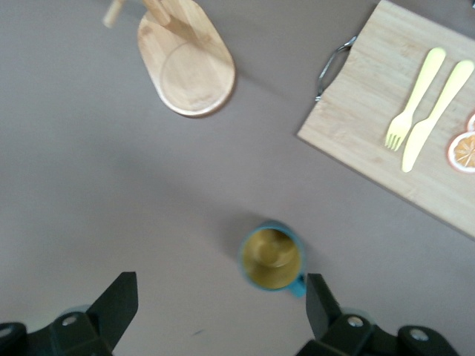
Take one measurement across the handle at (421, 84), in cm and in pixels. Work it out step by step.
Physical span ≈ 10.1 cm
Endpoints: (408, 111), (440, 48)
Span in the image = √((440 − 408)² + (111 − 48)²) = 71 px
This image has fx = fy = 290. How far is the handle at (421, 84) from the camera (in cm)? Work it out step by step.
Depth = focal length × physical span ÷ span in the image = 290 × 10.1 ÷ 71 = 41.3 cm
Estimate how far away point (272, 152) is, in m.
0.47
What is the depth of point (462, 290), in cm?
41.1
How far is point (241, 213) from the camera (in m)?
0.47
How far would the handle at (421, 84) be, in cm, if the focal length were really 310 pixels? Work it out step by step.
Depth = focal length × physical span ÷ span in the image = 310 × 10.1 ÷ 71 = 44.1 cm
